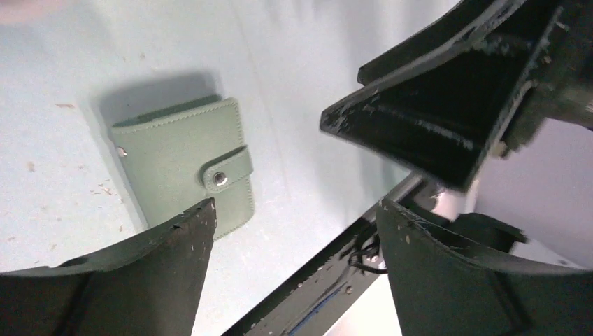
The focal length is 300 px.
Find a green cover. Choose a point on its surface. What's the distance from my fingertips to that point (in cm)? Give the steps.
Where the fingertips would meet: pixel (295, 207), depth: about 14.9 cm
Green cover: pixel (180, 143), depth: about 20.5 cm
Ahead = object depth - fingertip depth = 20.5 - 14.9 = 5.6 cm
Right of the fingertips: about -8.0 cm
Down from the fingertips: about -3.6 cm
Distance = sqrt(ahead^2 + right^2 + down^2) = sqrt(5.6^2 + (-8.0)^2 + (-3.6)^2) = 10.4 cm
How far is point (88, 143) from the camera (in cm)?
17.4
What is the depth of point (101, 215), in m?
0.190
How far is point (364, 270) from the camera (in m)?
0.422
